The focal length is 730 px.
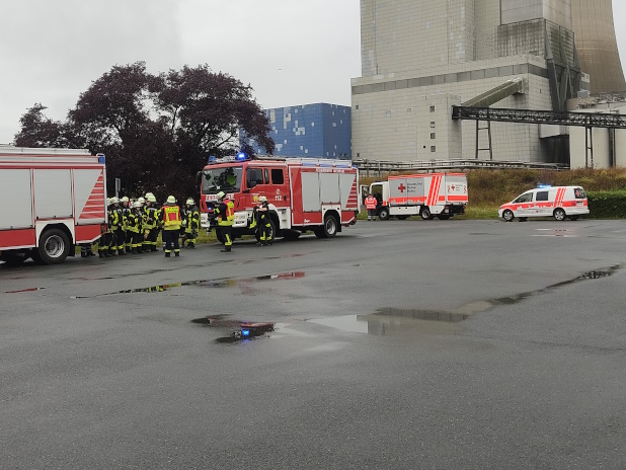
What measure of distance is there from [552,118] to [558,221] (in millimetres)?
42319

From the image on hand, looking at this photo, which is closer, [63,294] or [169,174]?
[63,294]

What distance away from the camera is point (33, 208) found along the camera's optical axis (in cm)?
1781

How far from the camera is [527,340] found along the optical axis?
25.0 feet

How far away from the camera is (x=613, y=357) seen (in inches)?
271

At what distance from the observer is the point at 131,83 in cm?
3956

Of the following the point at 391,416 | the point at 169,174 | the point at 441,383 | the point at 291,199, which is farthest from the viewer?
the point at 169,174

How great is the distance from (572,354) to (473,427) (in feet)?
8.67

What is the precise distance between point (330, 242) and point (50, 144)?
23.0m

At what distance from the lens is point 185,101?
41.6 metres

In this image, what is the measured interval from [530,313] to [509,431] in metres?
4.86

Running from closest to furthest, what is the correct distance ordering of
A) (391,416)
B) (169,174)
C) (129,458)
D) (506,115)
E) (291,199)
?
(129,458), (391,416), (291,199), (169,174), (506,115)

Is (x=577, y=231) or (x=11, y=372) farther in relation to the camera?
(x=577, y=231)

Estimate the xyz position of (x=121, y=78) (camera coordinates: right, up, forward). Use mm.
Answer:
(-10652, 8686, 39625)

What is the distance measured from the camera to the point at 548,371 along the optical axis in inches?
249

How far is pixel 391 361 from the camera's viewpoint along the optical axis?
263 inches

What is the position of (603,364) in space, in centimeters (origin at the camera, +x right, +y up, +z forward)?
(250, -111, 659)

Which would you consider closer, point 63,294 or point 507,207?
point 63,294

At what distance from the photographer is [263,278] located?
545 inches

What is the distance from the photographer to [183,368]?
6421mm

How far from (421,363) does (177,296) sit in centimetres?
558

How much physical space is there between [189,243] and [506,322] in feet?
52.6

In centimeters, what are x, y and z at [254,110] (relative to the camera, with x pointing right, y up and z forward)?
(-344, 731, 4261)
